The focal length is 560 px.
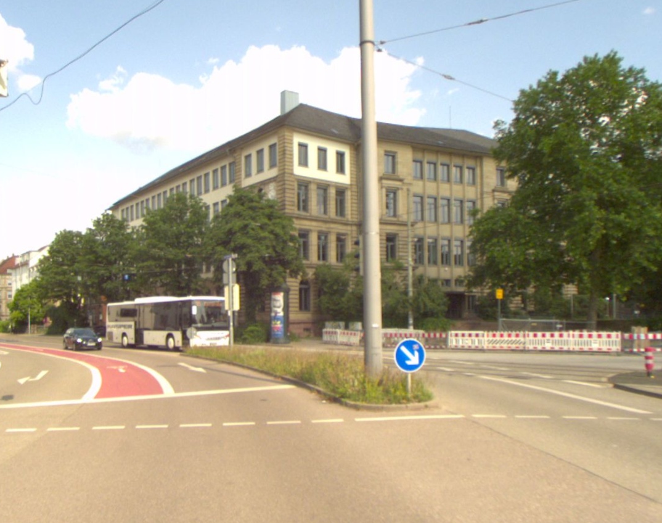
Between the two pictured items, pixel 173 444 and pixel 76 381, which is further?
pixel 76 381

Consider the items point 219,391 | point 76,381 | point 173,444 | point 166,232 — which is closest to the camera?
point 173,444

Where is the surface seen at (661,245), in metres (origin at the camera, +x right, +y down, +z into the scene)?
(21.02, -0.68, 41.79)

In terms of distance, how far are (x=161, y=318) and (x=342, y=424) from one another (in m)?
30.0

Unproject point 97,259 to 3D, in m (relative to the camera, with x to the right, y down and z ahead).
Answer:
(-27.90, -0.39, 63.05)

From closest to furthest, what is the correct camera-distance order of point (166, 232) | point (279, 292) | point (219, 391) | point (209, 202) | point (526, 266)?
point (219, 391)
point (279, 292)
point (526, 266)
point (166, 232)
point (209, 202)

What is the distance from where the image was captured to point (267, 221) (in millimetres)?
43348

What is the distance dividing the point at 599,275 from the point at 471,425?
3767 cm

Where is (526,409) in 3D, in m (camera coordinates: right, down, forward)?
(3.67, 2.93, 11.51)

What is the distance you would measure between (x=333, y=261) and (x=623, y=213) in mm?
23591

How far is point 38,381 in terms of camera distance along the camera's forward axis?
55.3 feet

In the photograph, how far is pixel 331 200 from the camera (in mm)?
56005

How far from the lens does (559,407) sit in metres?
12.0

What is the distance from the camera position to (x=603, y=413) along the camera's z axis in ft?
37.5

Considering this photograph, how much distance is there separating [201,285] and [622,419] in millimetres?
46057

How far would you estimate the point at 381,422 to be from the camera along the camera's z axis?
9581mm

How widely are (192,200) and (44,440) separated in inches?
1883

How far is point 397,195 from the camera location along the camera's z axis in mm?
58916

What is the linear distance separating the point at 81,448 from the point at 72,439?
865 mm

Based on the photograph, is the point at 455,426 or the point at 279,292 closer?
the point at 455,426

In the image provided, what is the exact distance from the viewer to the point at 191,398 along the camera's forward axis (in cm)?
1238

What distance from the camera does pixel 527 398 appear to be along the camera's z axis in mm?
13365
